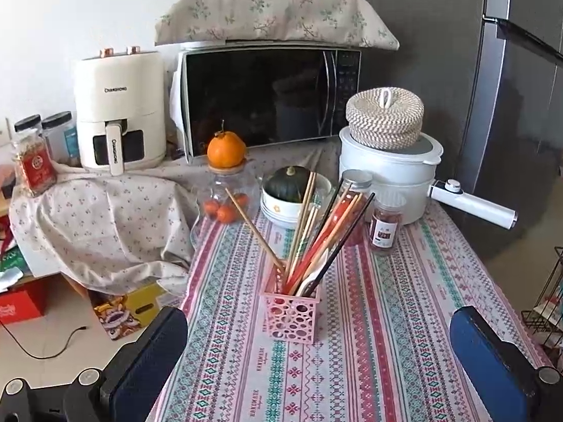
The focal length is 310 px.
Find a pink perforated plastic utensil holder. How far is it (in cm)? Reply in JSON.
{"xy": [291, 317], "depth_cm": 41.8}
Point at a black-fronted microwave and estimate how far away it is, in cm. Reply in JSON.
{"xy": [272, 91], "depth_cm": 70.9}
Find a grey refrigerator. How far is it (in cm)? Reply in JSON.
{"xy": [488, 18], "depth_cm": 57.4}
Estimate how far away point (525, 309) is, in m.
0.915
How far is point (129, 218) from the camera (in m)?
0.654
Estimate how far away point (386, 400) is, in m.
0.366
